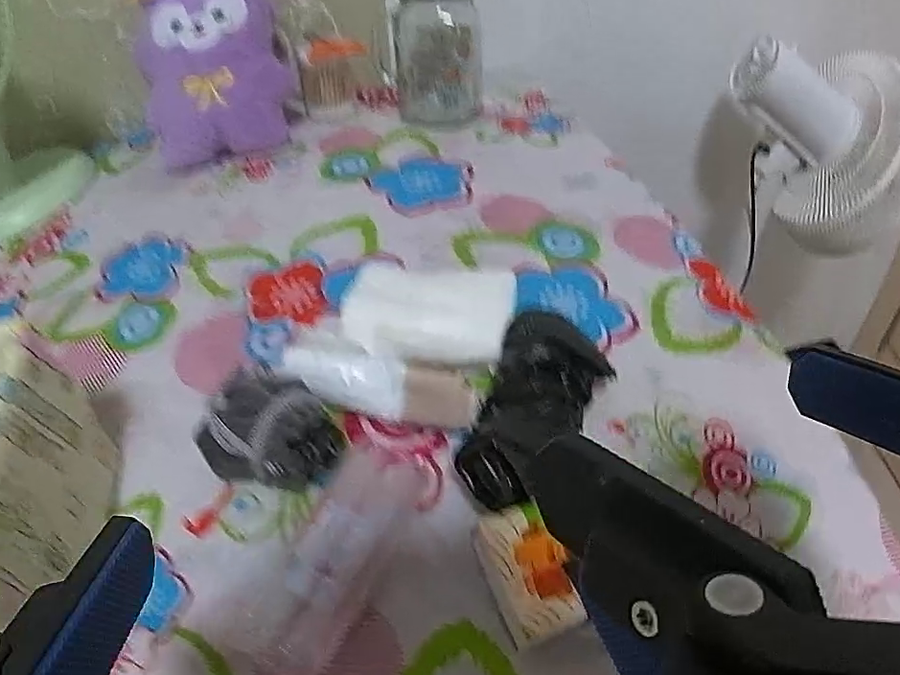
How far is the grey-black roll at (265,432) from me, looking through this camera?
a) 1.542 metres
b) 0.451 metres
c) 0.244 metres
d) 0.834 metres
c)
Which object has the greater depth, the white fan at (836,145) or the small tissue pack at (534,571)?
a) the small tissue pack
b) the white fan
b)
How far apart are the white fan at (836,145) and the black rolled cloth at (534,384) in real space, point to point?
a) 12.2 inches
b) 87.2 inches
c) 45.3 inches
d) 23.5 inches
d)
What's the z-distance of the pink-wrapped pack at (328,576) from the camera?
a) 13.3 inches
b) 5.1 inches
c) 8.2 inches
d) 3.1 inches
c)
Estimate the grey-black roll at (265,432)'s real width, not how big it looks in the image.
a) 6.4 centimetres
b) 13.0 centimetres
a)
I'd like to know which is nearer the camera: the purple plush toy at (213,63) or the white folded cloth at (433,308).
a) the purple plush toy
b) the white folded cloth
b)
